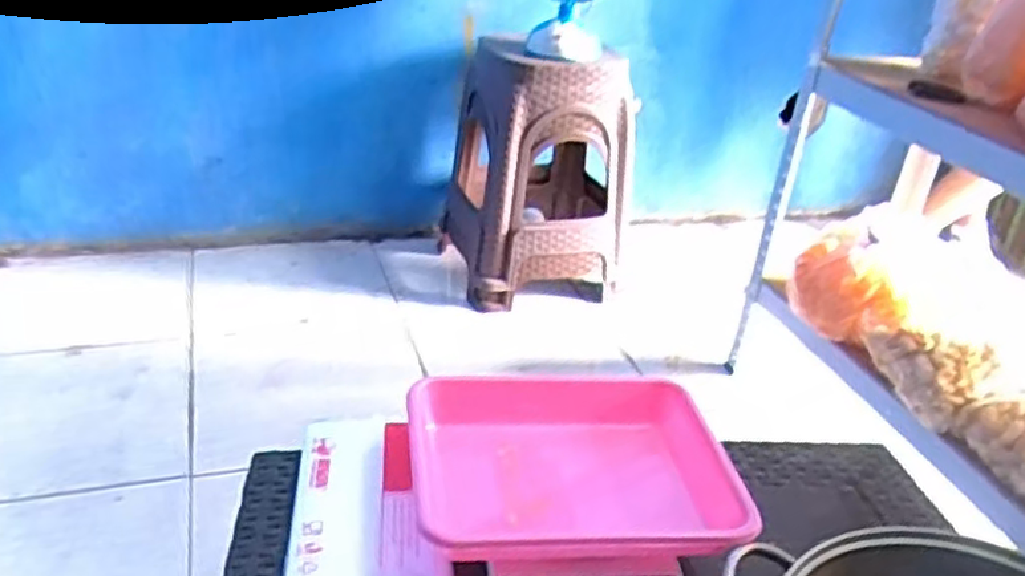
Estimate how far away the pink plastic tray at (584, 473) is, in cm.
61.6
